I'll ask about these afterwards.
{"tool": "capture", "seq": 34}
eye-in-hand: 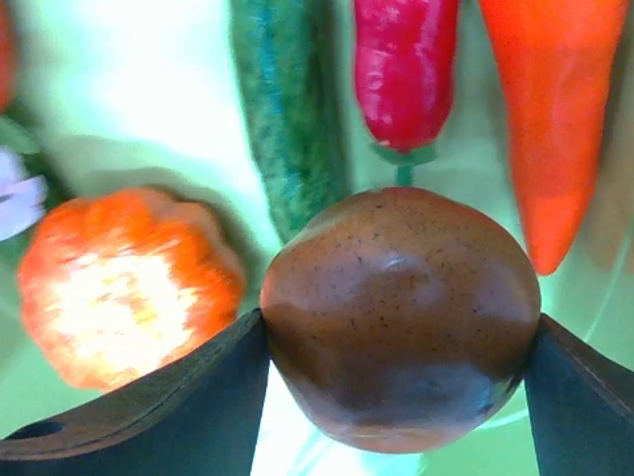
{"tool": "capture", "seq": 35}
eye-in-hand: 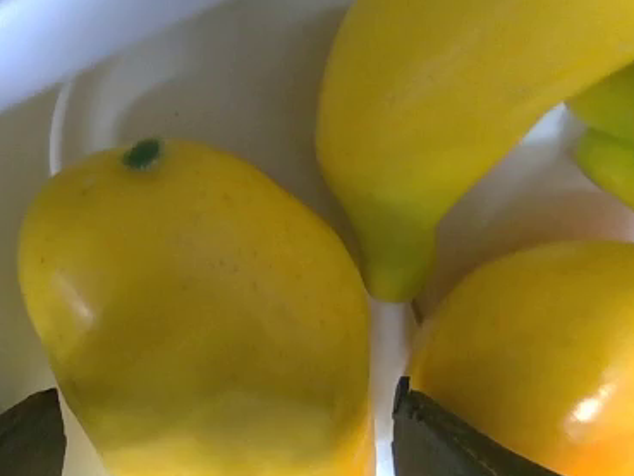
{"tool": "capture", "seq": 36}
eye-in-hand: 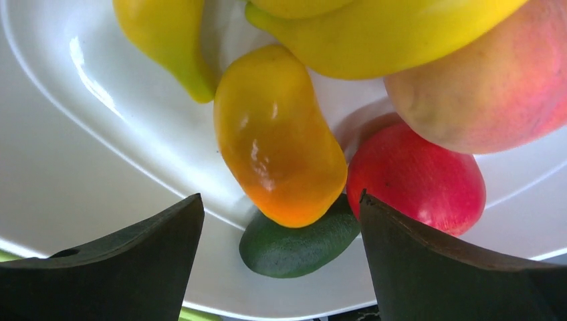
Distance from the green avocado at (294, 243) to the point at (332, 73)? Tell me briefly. Straight line: 0.137 m.
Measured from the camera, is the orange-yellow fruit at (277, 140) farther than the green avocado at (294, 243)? no
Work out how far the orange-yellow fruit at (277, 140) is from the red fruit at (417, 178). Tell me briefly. Estimated: 0.077 m.
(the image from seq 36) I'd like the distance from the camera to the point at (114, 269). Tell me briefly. Somewhere near 0.072 m.
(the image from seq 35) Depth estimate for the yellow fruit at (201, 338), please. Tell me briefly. About 0.117 m.
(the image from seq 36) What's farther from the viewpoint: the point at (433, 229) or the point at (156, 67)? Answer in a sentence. The point at (156, 67) is further away.
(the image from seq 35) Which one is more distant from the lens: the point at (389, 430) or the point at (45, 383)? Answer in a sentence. I'd go with the point at (389, 430).
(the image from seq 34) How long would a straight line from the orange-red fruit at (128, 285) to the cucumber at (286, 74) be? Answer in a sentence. My estimate is 0.093 m.
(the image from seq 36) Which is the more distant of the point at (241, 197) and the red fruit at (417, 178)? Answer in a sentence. The point at (241, 197) sits farther back.
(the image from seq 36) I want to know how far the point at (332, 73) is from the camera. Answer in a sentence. I'd estimate 0.102 m.
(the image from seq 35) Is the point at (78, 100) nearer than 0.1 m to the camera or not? no
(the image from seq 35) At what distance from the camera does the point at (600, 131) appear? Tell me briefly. 0.142 m, roughly.
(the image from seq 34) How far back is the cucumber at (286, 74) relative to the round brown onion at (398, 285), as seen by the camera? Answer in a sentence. The gap is 0.056 m.
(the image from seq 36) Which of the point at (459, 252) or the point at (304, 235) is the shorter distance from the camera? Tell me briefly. Should be the point at (459, 252).
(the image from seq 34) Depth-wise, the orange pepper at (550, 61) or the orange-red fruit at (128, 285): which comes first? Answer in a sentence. It looks like the orange pepper is nearer.
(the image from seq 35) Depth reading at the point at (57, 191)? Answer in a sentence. Its depth is about 0.118 m.
